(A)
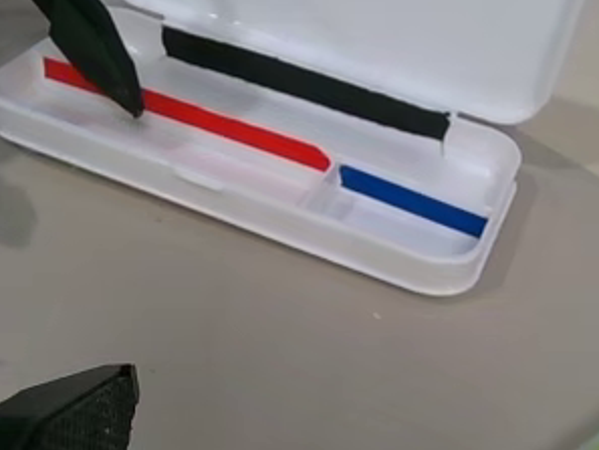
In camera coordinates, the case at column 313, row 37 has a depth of 349 mm.
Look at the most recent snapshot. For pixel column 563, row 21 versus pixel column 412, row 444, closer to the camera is pixel column 412, row 444.
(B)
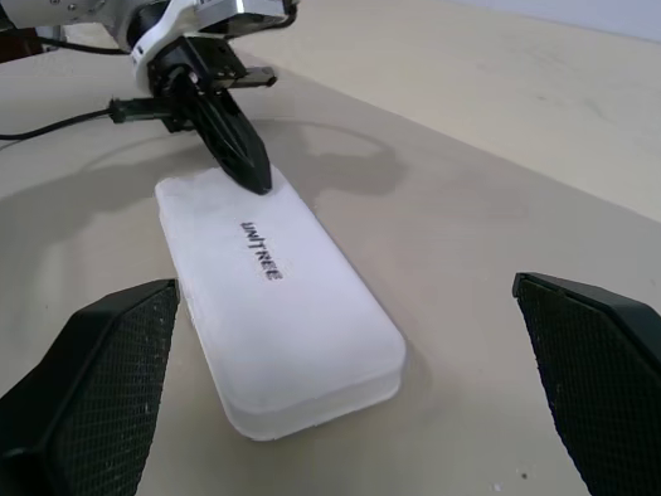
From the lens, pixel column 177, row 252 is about 291 mm away.
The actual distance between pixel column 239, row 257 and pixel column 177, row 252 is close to 40 mm.
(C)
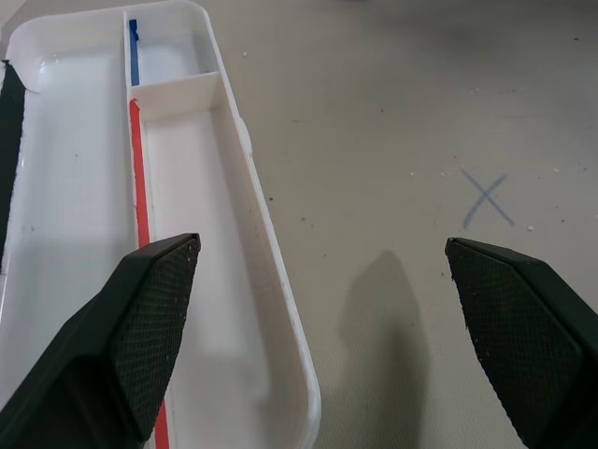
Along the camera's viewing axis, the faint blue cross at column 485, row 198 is 131 mm out.
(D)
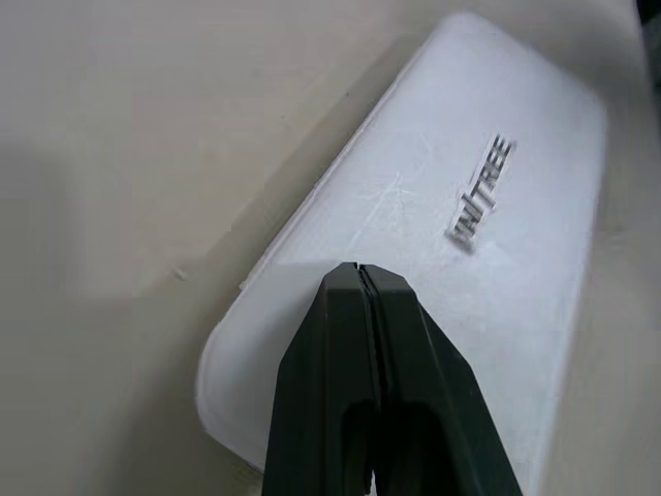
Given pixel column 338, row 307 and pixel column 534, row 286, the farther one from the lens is pixel column 534, row 286.
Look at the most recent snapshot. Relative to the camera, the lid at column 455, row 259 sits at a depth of 111 mm.
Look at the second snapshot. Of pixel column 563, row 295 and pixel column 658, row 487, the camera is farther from pixel column 563, row 295.
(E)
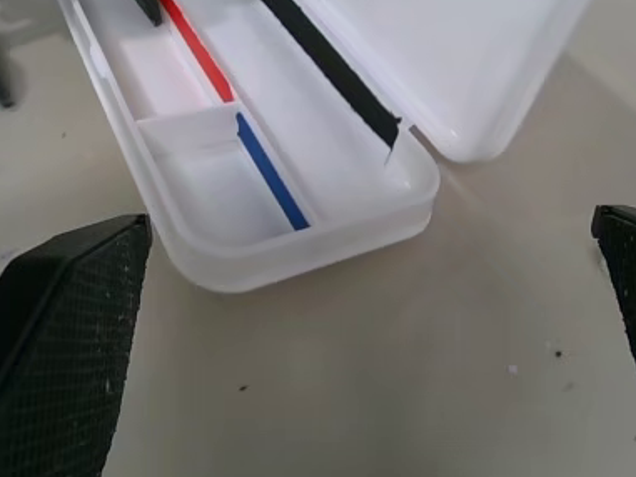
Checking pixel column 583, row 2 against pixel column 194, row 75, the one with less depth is pixel column 583, row 2.
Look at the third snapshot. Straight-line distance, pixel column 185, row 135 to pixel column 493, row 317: 128 mm.
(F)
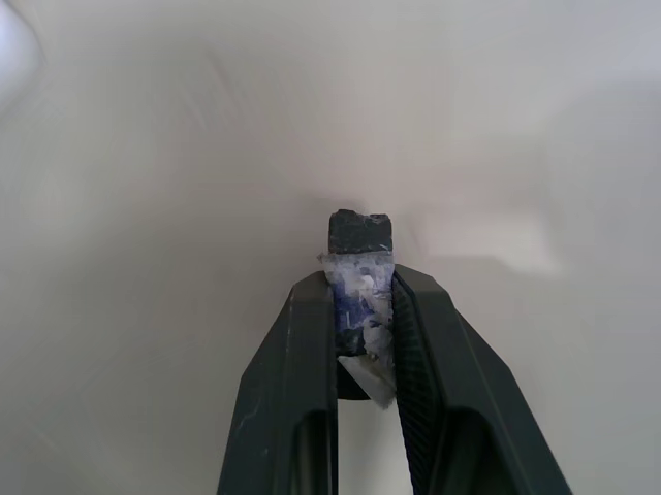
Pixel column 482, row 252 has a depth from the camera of 122 mm.
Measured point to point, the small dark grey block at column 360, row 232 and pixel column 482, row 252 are 51 mm apart.
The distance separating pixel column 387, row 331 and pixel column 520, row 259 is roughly 60 mm.
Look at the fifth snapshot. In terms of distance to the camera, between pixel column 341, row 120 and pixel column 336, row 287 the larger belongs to pixel column 341, row 120.
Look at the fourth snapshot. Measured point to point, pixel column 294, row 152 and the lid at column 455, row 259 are 67 mm apart.
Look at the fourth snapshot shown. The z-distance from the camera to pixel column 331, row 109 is 154 mm.
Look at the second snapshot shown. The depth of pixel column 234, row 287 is 262 mm.
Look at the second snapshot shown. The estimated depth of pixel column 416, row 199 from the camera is 372 mm.
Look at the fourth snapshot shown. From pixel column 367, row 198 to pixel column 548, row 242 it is 60 mm.
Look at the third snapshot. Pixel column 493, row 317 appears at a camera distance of 80 mm.
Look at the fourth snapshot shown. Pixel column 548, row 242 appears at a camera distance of 125 mm.
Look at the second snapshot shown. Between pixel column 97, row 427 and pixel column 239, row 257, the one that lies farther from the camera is pixel column 239, row 257.
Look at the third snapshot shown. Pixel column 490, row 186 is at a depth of 133 mm.
